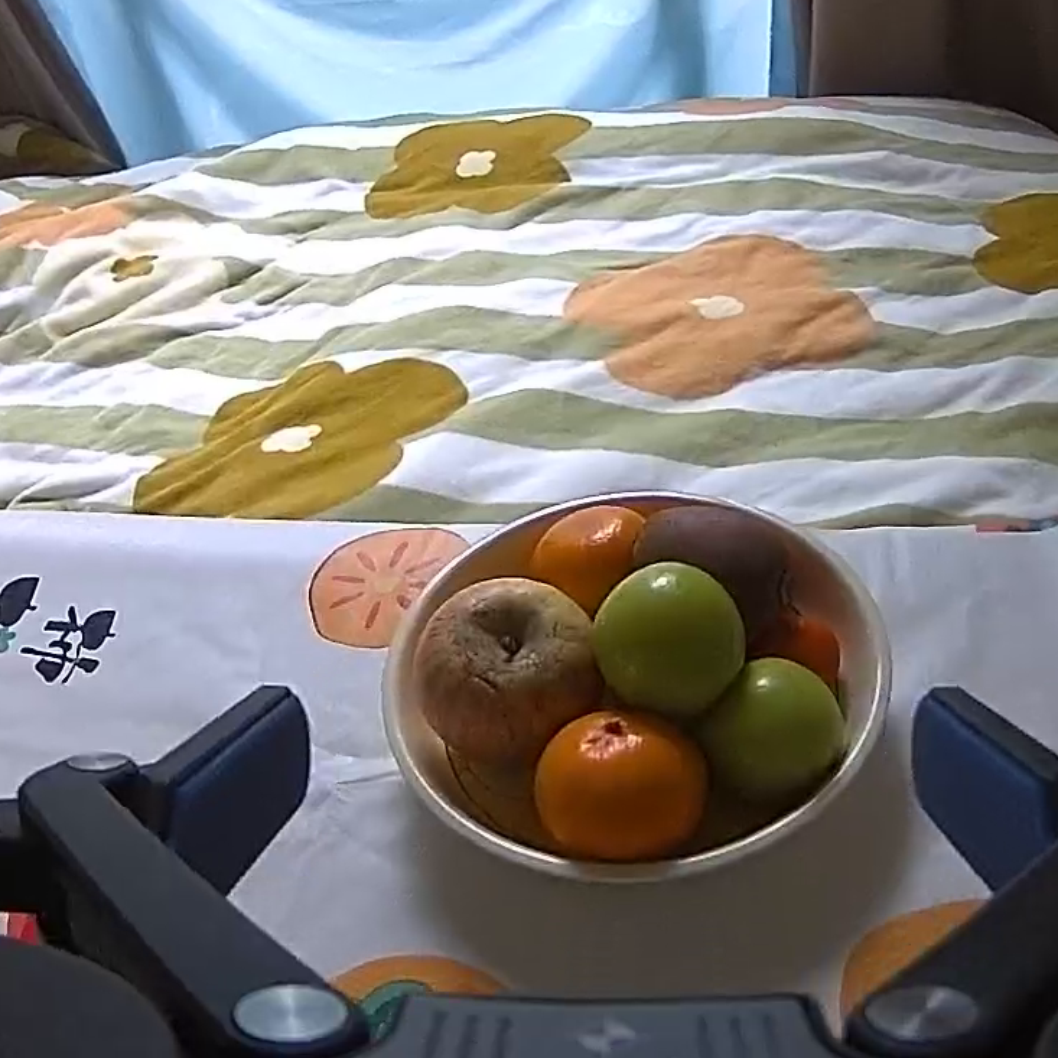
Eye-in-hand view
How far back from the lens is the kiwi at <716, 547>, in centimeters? 43.0 centimeters
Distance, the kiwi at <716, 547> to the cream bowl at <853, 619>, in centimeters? 6.6 centimeters
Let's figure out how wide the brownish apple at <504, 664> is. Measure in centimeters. 7.2 centimeters
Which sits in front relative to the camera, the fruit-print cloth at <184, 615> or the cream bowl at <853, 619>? The cream bowl
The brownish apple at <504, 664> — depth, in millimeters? 385 millimeters
